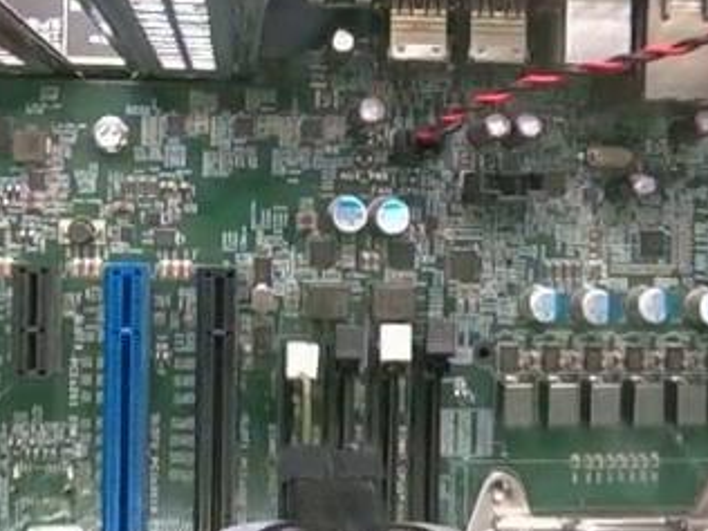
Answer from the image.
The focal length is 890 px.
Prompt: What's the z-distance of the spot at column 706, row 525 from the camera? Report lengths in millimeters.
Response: 220 millimeters, roughly.

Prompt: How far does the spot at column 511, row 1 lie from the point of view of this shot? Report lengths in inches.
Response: It's 7.6 inches away.

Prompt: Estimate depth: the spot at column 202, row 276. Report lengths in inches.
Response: 7.8 inches from the camera.

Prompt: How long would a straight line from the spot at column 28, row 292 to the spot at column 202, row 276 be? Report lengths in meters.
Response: Looks like 0.039 meters.

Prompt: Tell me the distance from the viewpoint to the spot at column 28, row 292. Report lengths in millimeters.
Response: 192 millimeters, roughly.

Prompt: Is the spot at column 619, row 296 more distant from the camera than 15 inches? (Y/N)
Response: N

